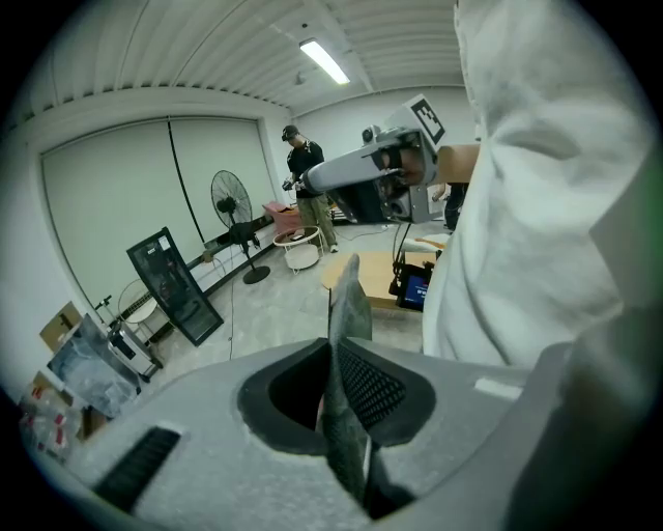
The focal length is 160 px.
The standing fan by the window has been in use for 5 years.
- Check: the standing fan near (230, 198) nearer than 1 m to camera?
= nope
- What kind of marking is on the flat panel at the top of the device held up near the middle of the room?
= It has a square black-and-white marker pattern, like a printed tag.
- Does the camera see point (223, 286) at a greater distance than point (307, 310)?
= yep
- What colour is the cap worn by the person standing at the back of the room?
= The cap is black.
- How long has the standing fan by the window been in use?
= It has been in use for 5 years.
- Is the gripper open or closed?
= Closed
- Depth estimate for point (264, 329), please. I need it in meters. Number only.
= 1.28
